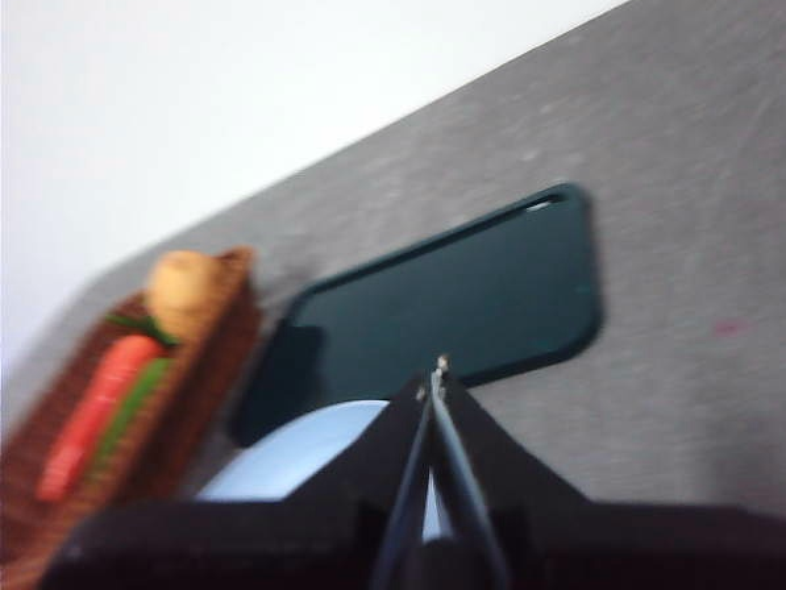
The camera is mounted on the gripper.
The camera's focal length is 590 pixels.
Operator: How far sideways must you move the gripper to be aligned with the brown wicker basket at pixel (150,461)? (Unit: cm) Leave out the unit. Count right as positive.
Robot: -17.2
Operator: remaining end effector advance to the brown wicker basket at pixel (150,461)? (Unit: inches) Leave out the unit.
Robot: 7.6
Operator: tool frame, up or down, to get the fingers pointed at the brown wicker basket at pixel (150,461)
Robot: down
